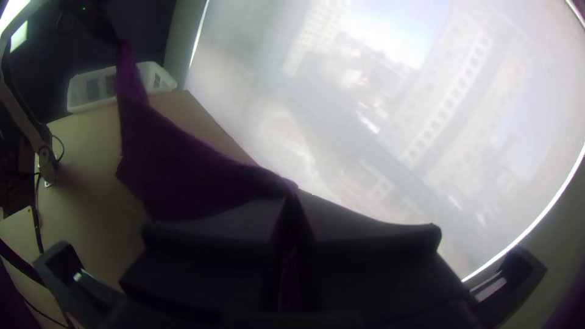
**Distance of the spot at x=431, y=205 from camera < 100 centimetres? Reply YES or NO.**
YES

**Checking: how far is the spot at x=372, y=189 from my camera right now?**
About 72.7 centimetres.

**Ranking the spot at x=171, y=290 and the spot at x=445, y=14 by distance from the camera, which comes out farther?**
The more distant is the spot at x=445, y=14.

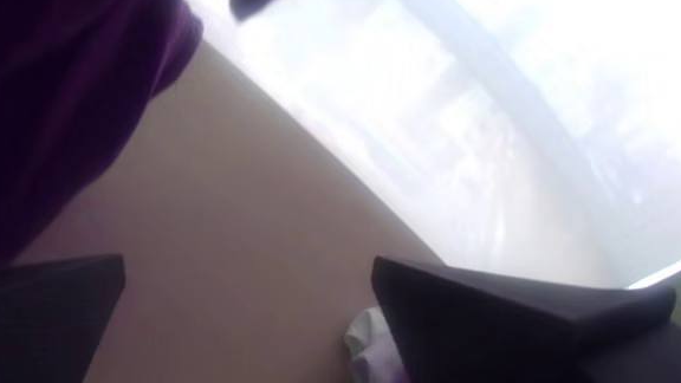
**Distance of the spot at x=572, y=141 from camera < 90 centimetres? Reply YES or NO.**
YES

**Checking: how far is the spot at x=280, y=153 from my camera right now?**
About 49.9 centimetres.

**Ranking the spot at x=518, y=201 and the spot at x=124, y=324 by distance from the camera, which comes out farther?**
The more distant is the spot at x=518, y=201.

